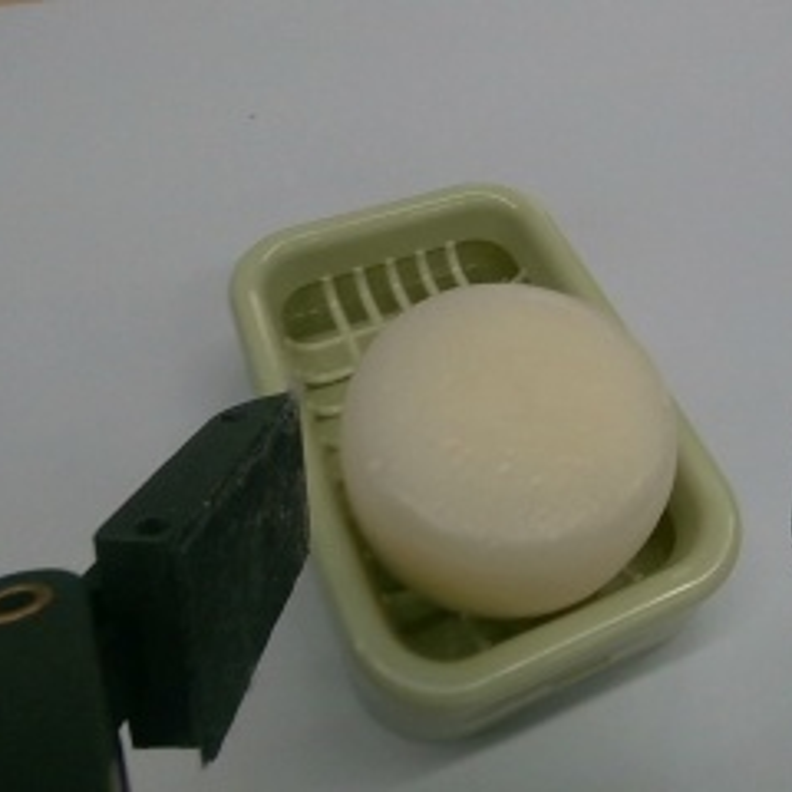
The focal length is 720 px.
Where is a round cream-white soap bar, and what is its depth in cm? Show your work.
Pixel: (509, 420)
Endpoints: (341, 450), (674, 450)
Apparent span = 674 − 341 = 333 px
Physical span ≈ 6.5 cm
Distance from the camera = focal length × physical span ÷ apparent span = 720 × 6.5 ÷ 333 = 14.1 cm
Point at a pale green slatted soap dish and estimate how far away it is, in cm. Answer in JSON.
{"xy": [450, 668], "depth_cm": 12.8}
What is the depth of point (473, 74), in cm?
27.2
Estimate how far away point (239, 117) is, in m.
0.250
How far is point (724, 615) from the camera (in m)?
0.169
